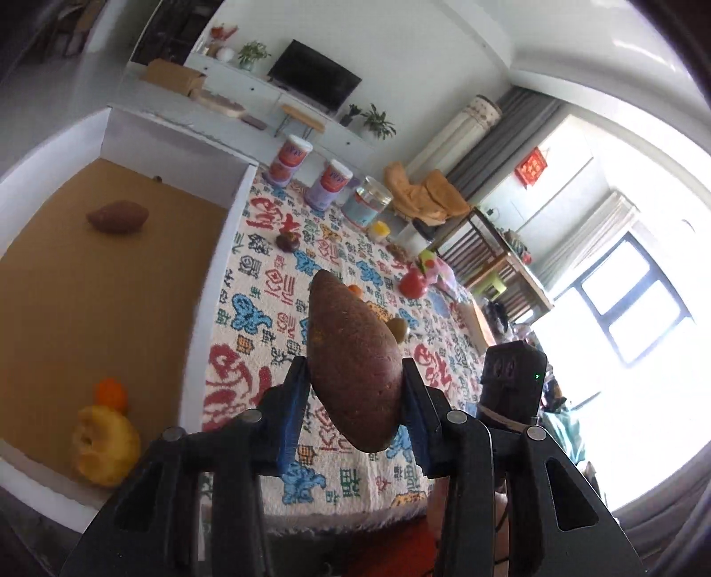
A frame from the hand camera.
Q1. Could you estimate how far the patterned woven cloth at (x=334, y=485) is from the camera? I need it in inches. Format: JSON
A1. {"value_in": 10.3}

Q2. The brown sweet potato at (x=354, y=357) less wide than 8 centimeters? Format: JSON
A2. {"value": true}

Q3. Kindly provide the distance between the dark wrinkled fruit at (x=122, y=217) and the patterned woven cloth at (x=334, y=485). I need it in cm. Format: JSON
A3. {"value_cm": 41.7}

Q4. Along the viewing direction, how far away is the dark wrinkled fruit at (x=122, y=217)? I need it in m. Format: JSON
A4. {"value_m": 0.246}

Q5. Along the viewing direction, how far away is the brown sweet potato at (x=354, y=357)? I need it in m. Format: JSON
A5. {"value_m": 0.101}

